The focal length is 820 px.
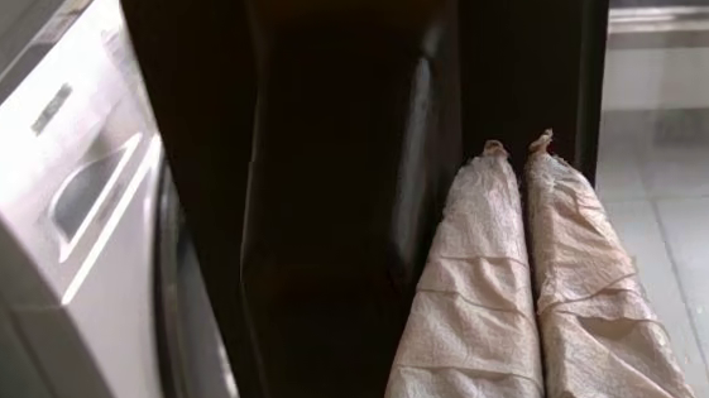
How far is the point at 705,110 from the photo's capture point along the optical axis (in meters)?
1.813

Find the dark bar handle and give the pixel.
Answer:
(412,161)

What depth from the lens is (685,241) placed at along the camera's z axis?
1.661 meters

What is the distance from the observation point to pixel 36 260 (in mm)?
545

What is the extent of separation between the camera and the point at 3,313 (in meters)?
0.568

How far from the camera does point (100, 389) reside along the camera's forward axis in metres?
0.622

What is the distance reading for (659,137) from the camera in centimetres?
186.7

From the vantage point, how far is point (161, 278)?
693 millimetres
